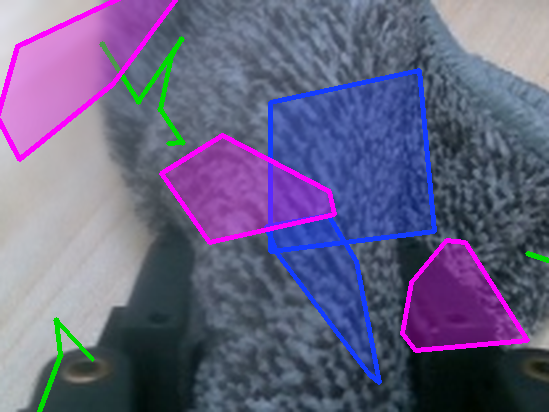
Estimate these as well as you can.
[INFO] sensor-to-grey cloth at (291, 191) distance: 3 inches.
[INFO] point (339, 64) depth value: 3 inches.
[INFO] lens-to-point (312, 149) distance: 3 inches.
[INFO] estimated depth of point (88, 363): 3 inches.
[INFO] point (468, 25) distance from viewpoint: 7 inches.
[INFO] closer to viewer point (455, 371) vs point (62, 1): Point (455, 371).
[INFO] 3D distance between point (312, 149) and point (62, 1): 4 inches.
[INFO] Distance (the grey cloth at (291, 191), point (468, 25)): 5 inches.
